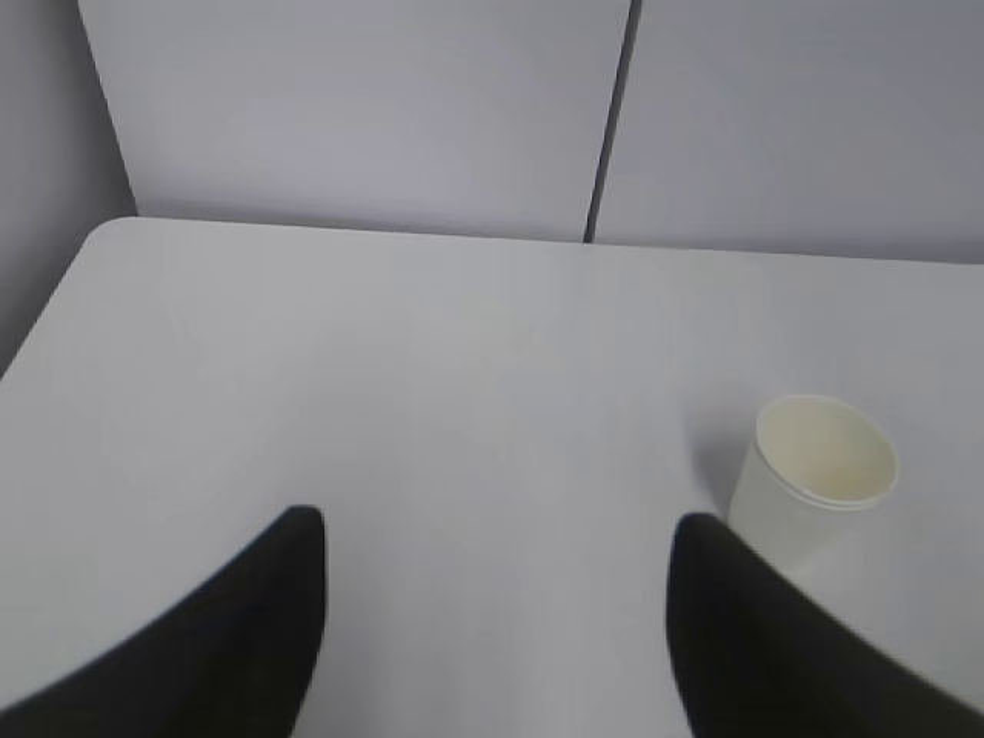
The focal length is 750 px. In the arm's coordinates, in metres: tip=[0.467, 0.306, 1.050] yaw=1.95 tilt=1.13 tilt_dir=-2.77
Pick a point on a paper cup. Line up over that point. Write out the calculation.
Paper cup: at (821, 465)
Going straight down, the gripper lands: below the image
Offset right in the image ≈ 0.194 m
Offset up in the image ≈ 0.197 m
Image right, in the arm's axes = (cos(yaw), sin(yaw)) = (cos(1.95), sin(1.95)) = (-0.370, 0.929)
Image up, in the arm's axes = (-sin(yaw), cos(yaw)) = (-0.929, -0.370)
Move = offset right × image right + offset up × image up = 0.194 × (-0.370, 0.929) + 0.197 × (-0.929, -0.370) = (-0.255, 0.107) m
Goal = tip + move = (0.467, 0.306) + (-0.255, 0.107) = (0.212, 0.413) m
Distance to move = √((-0.255)² + 0.107²) = 0.277 m
Lined up already (within 0.02 m)? 0.277 ≥ 0.02, so no
